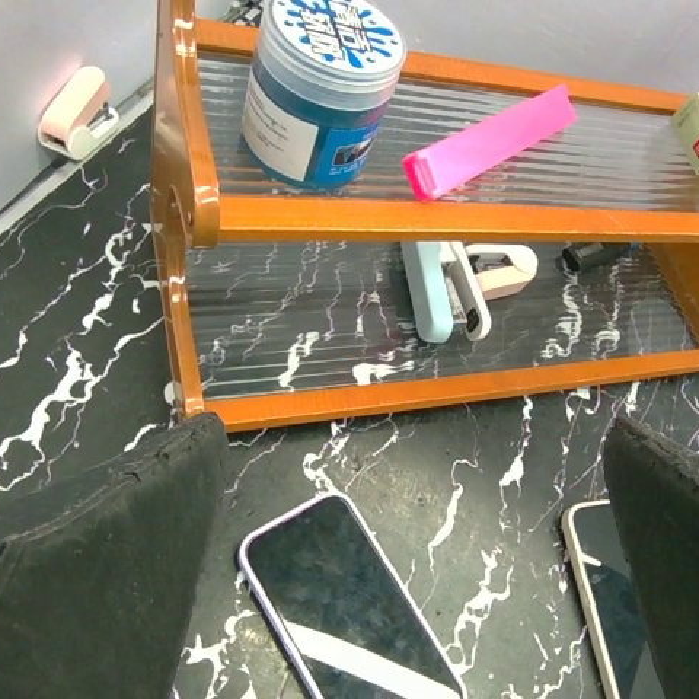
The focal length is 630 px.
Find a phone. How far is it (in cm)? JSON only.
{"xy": [351, 629], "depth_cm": 36.6}
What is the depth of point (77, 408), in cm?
37.1
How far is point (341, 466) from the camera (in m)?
0.414
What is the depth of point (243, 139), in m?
0.308
